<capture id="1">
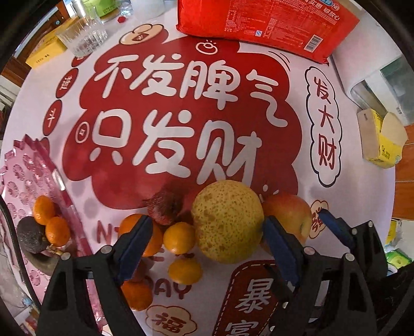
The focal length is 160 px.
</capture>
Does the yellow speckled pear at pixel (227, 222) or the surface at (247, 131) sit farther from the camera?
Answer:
the surface at (247, 131)
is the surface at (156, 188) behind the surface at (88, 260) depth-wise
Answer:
yes
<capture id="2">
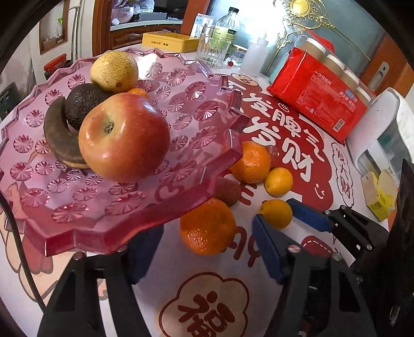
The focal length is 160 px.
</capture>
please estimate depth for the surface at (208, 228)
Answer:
0.107 metres
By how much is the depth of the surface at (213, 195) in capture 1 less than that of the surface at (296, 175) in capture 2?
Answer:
0.094 metres
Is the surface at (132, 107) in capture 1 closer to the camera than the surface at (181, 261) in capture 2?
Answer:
no
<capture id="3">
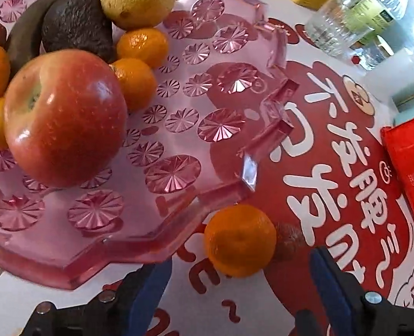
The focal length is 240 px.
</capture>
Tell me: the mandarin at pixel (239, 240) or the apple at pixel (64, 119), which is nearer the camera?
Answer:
the apple
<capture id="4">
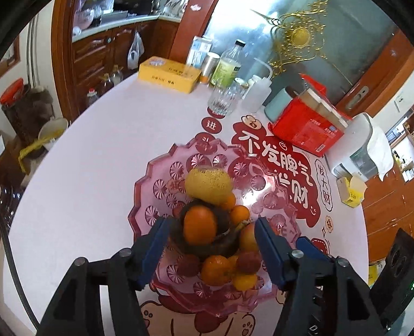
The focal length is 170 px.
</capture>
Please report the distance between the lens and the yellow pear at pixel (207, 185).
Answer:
0.227 metres
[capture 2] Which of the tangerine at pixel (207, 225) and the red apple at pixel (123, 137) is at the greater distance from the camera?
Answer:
the tangerine
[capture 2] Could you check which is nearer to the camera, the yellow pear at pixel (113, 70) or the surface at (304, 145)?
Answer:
the yellow pear at pixel (113, 70)
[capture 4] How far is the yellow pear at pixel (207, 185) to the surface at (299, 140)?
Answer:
0.436 metres
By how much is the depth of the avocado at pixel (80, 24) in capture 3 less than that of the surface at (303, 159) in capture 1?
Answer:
0.061 metres
